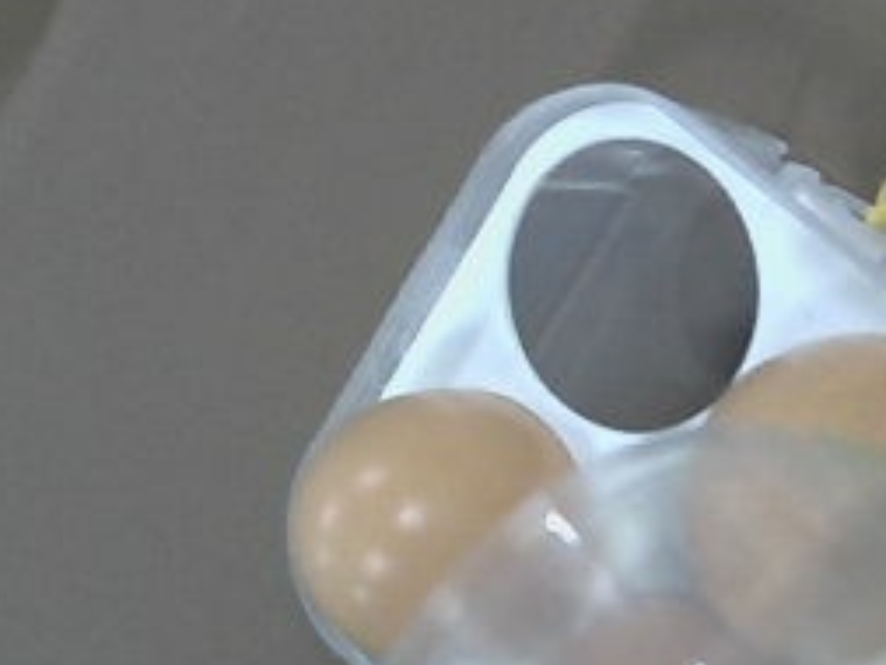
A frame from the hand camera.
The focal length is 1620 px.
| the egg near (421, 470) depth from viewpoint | 0.22 m. |
